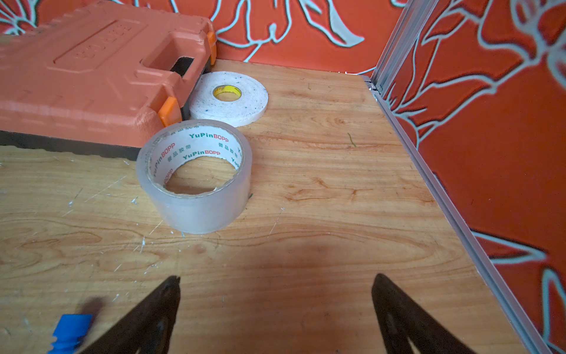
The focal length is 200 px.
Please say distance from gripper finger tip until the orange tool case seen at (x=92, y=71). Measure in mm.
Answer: ~275mm
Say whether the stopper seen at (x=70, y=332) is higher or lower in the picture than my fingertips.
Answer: lower
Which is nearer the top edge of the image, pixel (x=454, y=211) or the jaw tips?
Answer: pixel (x=454, y=211)
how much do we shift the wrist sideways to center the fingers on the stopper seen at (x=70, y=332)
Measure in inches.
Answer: 5.0in to the left
